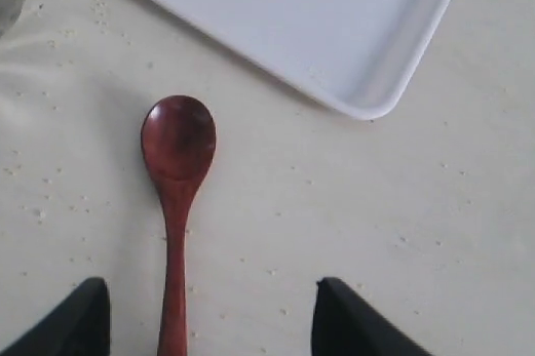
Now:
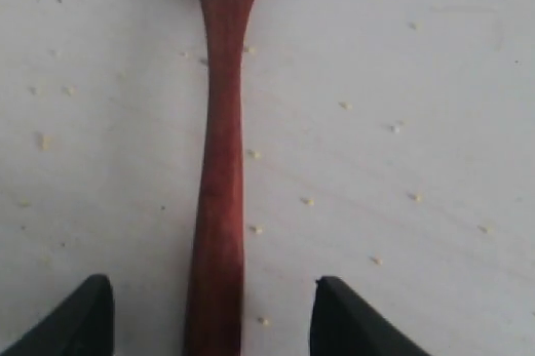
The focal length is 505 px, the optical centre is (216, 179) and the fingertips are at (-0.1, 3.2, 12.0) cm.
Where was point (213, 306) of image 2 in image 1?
out of view
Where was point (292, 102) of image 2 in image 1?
[214, 259]
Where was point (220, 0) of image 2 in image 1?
[172, 206]
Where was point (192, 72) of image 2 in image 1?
[158, 244]
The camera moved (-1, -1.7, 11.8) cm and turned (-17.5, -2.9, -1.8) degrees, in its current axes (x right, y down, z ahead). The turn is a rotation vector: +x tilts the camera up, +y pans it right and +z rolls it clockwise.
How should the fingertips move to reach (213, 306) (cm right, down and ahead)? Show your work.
Same point in image 1: out of view, so can't triangulate
Depth by eye ≈ 13.2 cm
Right of the camera = (x − centre x) × depth / focal length = (213 − 216) × 13.2 / 505 = -0.1 cm
Down from the camera = (y − centre y) × depth / focal length = (306 − 179) × 13.2 / 505 = 3.3 cm
From the fingertips = (right, down, depth) − fingertips = (-0.1, 3.3, 13.2) − (-0.1, 3.2, 12.0) = (0.0, 0.1, 1.2) cm
Between the fingers? maybe
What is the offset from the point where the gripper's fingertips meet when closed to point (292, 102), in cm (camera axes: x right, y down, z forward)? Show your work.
Same point in image 1: (214, 259)
Lens distortion: small
Without the rotation = (214, 259) rotated by (17.5, 2.9, 1.8) degrees = (240, 104)
Parallax in x = 240 − 292 = -52 px
Pixels from centre = 240 − 216 = 24 px
Depth = (focal length × move right − pixels from centre × move ahead) / parallax = (505 × (-1) − 24 × 11.8) / (-52) = (-505 − 283.2) / (-52) = -788.2 / (-52) = 15.2 cm
Right of the camera = (x − centre x) × depth / focal length = (292 − 216) × 15.2 / 505 = 2.3 cm
Down from the camera = (y − centre y) × depth / focal length = (102 − 179) × 15.2 / 505 = -2.3 cm
From the fingertips = (right, down, depth) − fingertips = (2.3, -2.3, 15.2) − (-0.1, 3.2, 12.0) = (2.4, -5.5, 3.2) cm
Between the fingers? no
